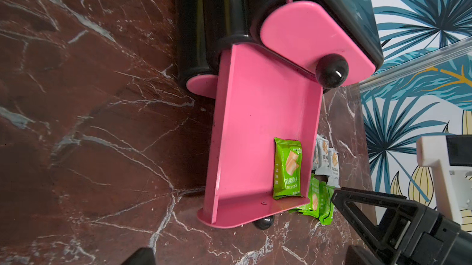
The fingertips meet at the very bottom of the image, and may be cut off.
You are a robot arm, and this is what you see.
<question>From where the fingers are now, what move reaches the black knob at column 331, row 65? Give all three directions.</question>
<answer>Estimate: 78mm right, 61mm up and 139mm forward.</answer>
<question>Teleop check — nudging the hand 90mm forward, would it still be short of the green cookie packet at column 289, row 148?</question>
<answer>yes</answer>
<question>Which direction and how far sideways to align the fingertips with the green cookie packet at column 289, row 148?</question>
<answer>Approximately 57mm right.</answer>
